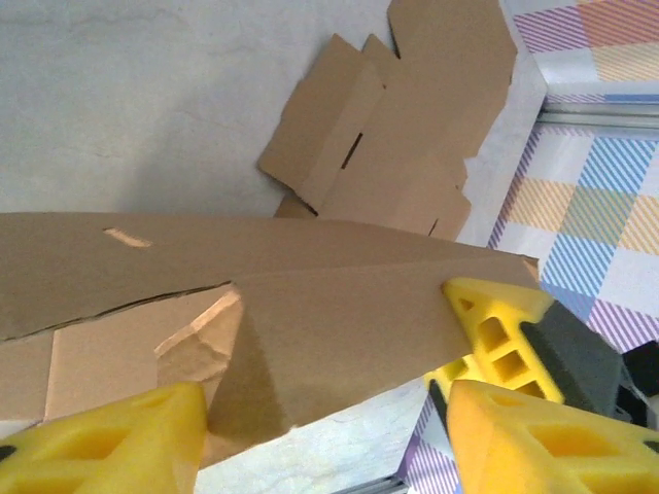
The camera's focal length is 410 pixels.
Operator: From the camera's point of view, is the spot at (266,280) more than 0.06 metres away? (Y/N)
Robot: Y
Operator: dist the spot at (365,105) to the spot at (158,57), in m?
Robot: 0.186 metres
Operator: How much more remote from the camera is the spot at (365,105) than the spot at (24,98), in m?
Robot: 0.152 metres
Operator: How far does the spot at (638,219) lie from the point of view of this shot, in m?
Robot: 0.619 metres
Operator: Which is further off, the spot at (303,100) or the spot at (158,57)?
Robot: The spot at (303,100)
